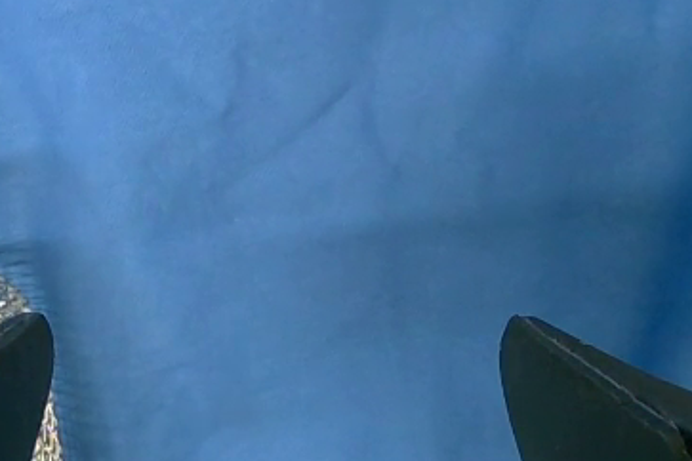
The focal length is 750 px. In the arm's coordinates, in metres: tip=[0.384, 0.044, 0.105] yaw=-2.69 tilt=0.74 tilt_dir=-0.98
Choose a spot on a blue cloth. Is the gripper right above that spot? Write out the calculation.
Blue cloth: pixel (325, 75)
Where the gripper would land: (300, 250)
Error right in the picture ≈ 0.007 m
Error up in the picture ≈ 0.056 m
Picture right, in the arm's axes = (cos(yaw), sin(yaw)) = (cos(-2.69), sin(-2.69)) = (-0.900, -0.436)
Picture up, in the arm's axes = (-sin(yaw), cos(yaw)) = (0.436, -0.900)
Move = error right × picture right + error up × picture up = 0.007 × (-0.900, -0.436) + 0.056 × (0.436, -0.900) = (0.018, -0.053) m
New position = tip + move = (0.384, 0.044) + (0.018, -0.053) = (0.402, -0.009) m
Length of the move = √(0.018² + (-0.053)²) = 0.056 m
Lined up (within 0.02 m)? 0.056 ≥ 0.02, so no
